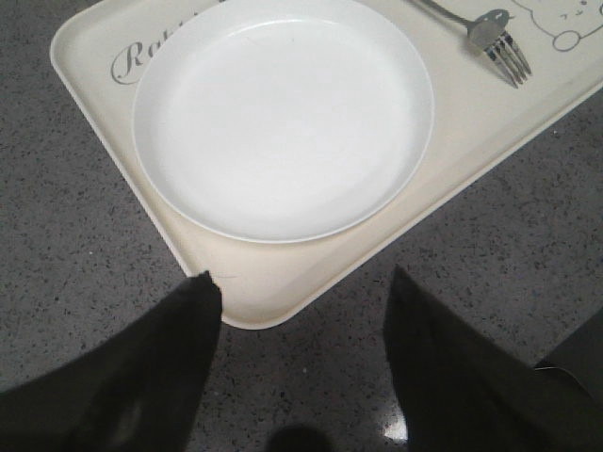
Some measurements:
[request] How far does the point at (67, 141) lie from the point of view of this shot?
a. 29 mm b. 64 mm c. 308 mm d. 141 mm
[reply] c.
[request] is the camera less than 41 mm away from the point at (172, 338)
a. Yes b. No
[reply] b.
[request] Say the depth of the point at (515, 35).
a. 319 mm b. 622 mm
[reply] a.
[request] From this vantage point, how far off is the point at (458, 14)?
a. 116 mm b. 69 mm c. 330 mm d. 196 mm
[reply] c.
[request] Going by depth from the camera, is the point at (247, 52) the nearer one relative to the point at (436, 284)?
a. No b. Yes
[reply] a.
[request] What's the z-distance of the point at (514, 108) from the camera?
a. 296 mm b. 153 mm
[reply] a.
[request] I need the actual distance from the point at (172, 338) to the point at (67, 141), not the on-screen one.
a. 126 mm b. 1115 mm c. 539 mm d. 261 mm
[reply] d.
